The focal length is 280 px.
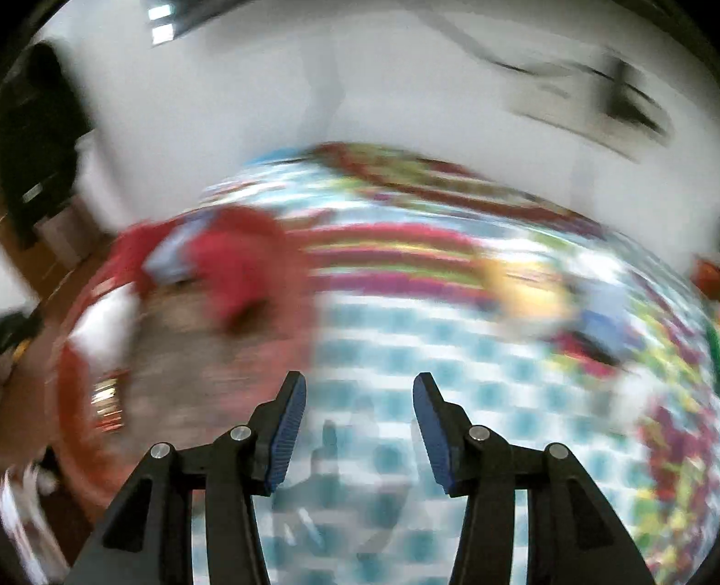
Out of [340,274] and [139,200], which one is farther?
[139,200]

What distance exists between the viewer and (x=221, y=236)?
0.222m

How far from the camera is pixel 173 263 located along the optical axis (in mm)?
235

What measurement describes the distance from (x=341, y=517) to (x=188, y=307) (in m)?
0.227

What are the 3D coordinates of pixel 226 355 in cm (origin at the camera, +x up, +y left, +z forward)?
(-4.9, 10.7, 20.3)

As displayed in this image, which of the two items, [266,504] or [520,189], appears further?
[520,189]

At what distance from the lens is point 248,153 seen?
1.582 ft

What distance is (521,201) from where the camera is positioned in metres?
0.301

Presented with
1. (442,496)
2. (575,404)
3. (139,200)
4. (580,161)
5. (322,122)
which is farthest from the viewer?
(139,200)

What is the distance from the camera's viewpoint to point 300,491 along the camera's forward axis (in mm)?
136

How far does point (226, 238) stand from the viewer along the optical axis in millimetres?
222

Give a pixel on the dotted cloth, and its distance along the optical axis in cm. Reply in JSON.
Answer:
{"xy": [451, 362], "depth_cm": 18.6}

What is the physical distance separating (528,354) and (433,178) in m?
0.255

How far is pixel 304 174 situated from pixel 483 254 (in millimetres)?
251

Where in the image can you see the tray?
(70, 385)

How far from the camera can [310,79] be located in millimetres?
324

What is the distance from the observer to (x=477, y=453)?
0.067 m

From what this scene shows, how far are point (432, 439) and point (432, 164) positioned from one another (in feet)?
1.148

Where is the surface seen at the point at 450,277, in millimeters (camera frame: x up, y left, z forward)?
(14, -78, 236)
